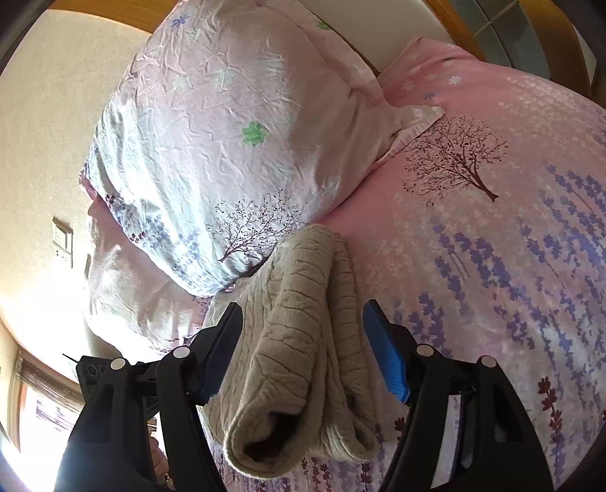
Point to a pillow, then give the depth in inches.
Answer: (227, 151), 8.5 inches
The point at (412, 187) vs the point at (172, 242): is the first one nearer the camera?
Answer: Yes
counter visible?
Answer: No
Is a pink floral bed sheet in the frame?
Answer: Yes
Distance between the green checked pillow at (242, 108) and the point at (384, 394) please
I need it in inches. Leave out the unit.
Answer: No green checked pillow in this image
